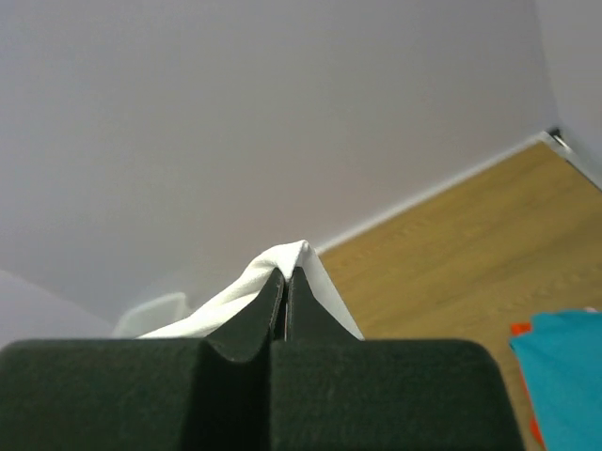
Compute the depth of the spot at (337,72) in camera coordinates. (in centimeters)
61.6
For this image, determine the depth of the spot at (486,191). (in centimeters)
70.5
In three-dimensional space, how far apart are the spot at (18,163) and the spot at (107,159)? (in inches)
6.5
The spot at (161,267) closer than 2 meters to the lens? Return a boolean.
True
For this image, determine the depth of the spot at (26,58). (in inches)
21.9
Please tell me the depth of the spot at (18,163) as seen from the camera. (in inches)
26.9
